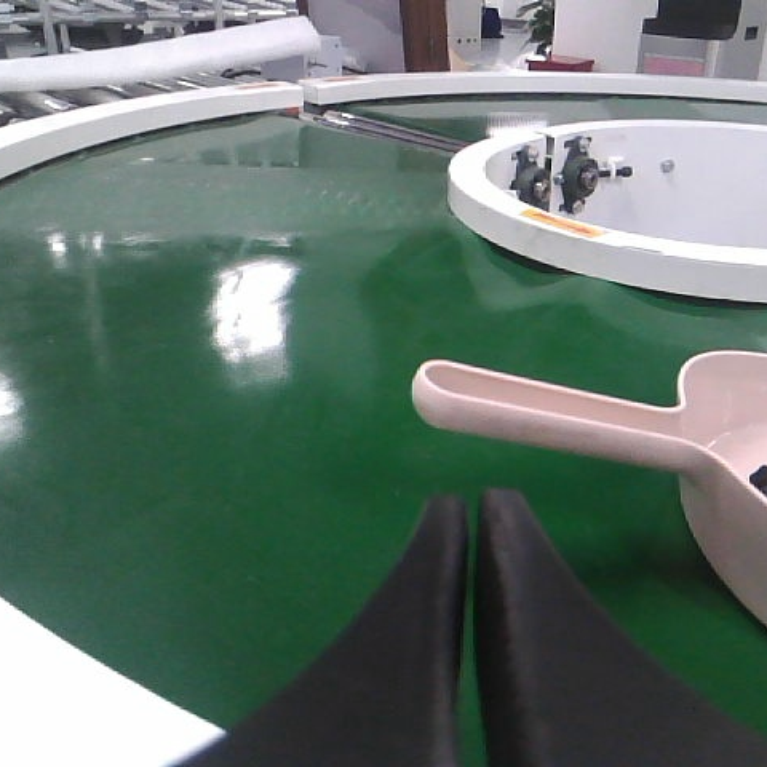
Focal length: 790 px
Suppose the dustpan near (751, 411) and the long handle near (460, 398) swapped spots. In the image, which side of the long handle near (460, 398) would the dustpan near (751, 411) then be on: right or left?

Left.

In Hebrew reading order, which of the dustpan near (751, 411) or the long handle near (460, 398) would be read last?

The long handle.

Imagine walking toward the camera from a point far beyond both objects along its line of sight. Which would you reach first, the dustpan near (751, 411) or the long handle near (460, 398)?

The dustpan.

